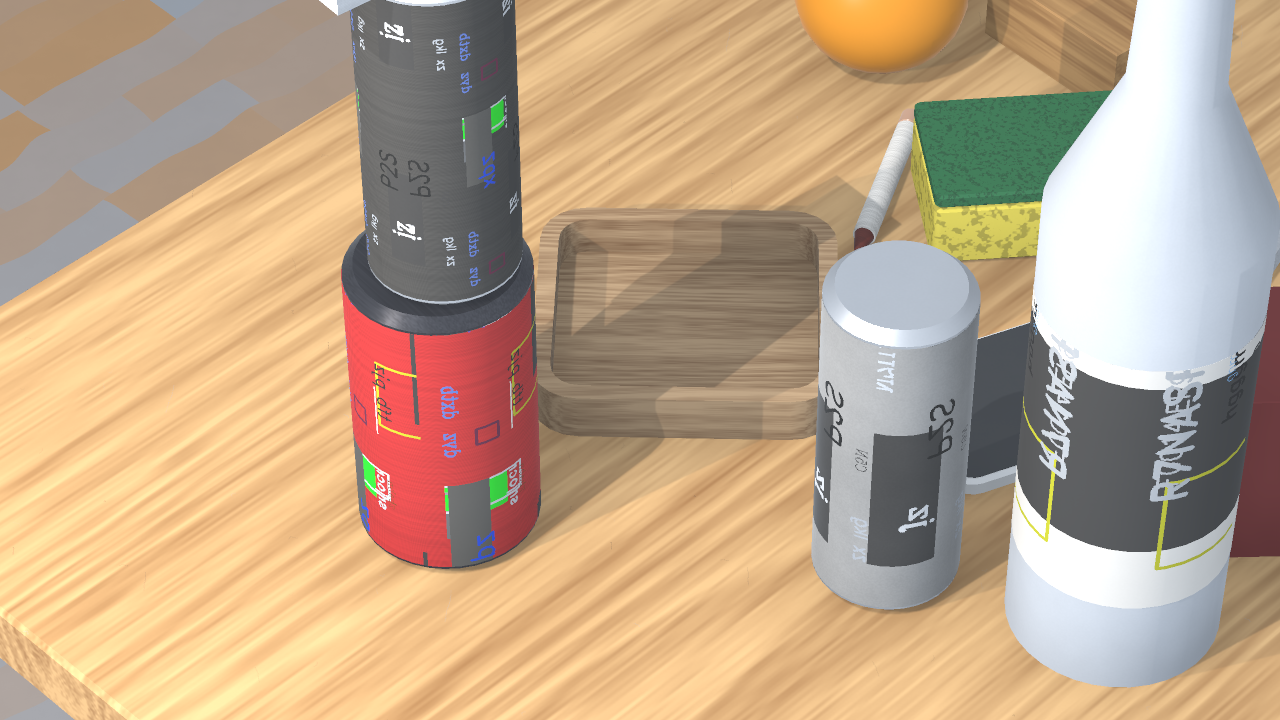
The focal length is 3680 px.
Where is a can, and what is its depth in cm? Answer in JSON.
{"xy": [893, 422], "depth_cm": 123.4}
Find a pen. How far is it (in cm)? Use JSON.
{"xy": [885, 182], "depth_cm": 145.9}
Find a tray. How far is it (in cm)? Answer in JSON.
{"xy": [681, 322], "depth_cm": 140.9}
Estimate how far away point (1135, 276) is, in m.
1.149
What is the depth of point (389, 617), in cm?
130.0
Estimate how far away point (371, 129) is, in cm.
119.4
